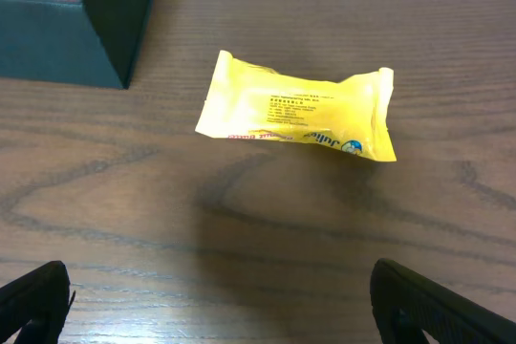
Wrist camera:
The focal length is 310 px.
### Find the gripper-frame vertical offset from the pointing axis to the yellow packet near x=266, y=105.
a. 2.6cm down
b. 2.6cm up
b. 2.6cm up

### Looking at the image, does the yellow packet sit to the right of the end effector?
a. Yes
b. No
a. Yes

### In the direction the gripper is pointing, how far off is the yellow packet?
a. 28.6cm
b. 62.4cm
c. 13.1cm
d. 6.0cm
c. 13.1cm

